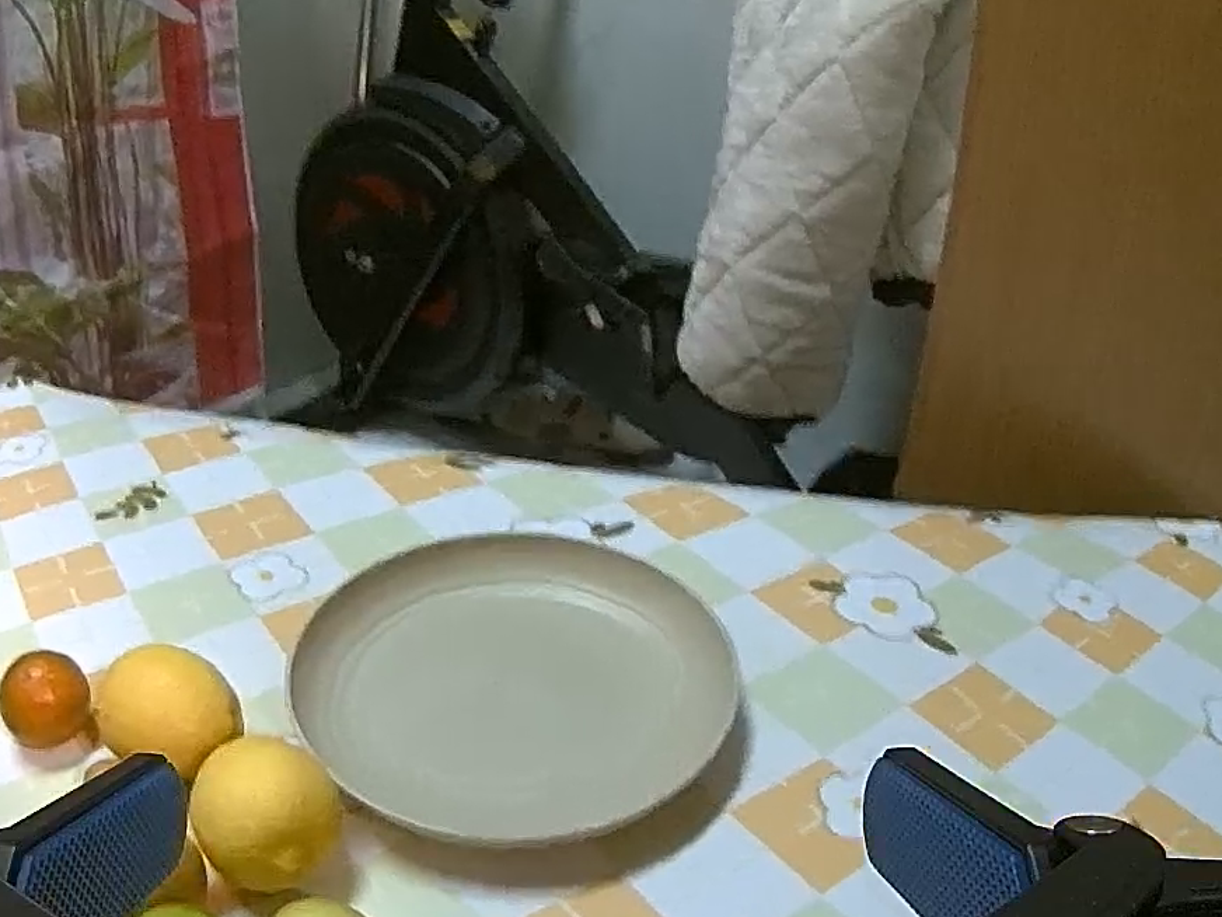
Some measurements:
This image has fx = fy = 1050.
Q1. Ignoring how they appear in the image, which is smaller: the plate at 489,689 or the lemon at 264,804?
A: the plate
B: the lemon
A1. B

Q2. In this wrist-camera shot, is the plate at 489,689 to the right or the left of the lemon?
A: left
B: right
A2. B

